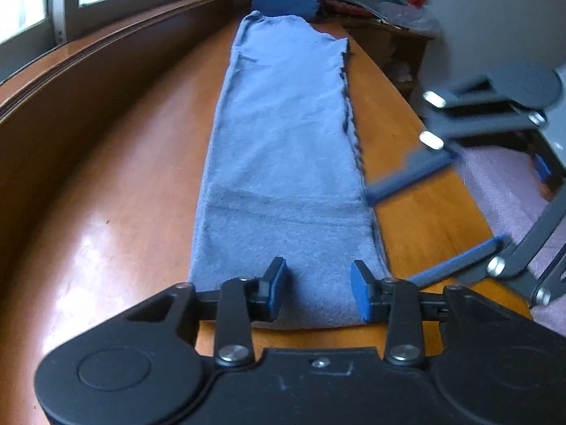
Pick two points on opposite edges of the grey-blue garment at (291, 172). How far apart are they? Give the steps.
Actual size: about 13.5 cm
Edge pixels: (206, 162), (363, 181)
Size in pixels = sqrt((363 - 206)^2 + (181 - 162)^2) = 158 px
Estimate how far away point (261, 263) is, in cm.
16.6
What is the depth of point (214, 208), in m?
0.20
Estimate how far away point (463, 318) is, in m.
0.07
